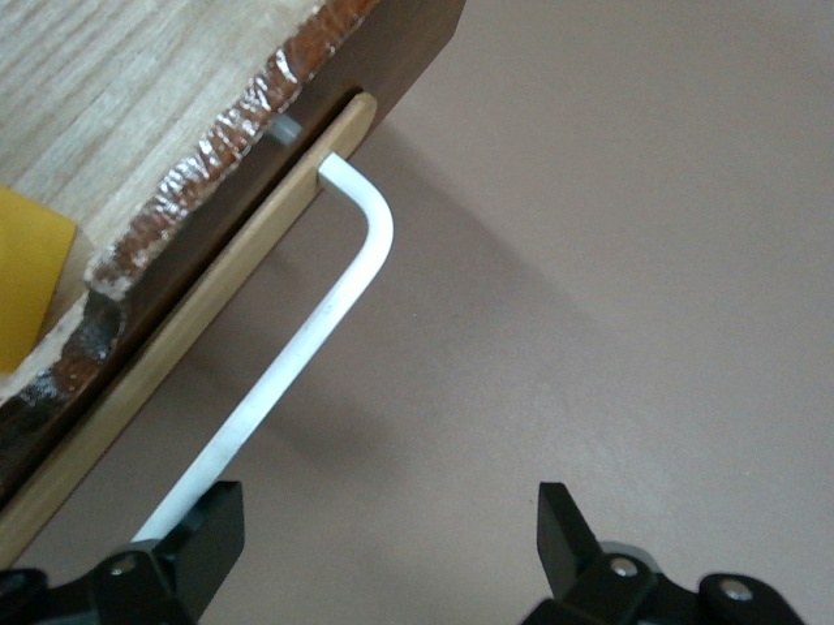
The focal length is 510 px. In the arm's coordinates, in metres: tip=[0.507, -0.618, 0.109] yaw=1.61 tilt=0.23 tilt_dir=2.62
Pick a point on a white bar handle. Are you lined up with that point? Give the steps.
White bar handle: at (340, 179)
Where the gripper would land: (377, 453)
Gap right in the picture ≈ -0.014 m
Gap up in the picture ≈ 0.096 m
Picture right, in the arm's axes = (cos(yaw), sin(yaw)) = (cos(1.61), sin(1.61)) = (-0.039, 0.999)
Picture up, in the arm's axes = (-sin(yaw), cos(yaw)) = (-0.999, -0.039)
Move = gap right · picture right + gap up · picture up = -0.014 · (-0.039, 0.999) + 0.096 · (-0.999, -0.039) = (-0.095, -0.018) m
Goal = tip + move = (0.507, -0.618) + (-0.095, -0.018) = (0.412, -0.636) m
Distance to move = √((-0.095)² + (-0.018)²) = 0.097 m
Lined up (within 0.02 m)? 0.097 ≥ 0.02, so no
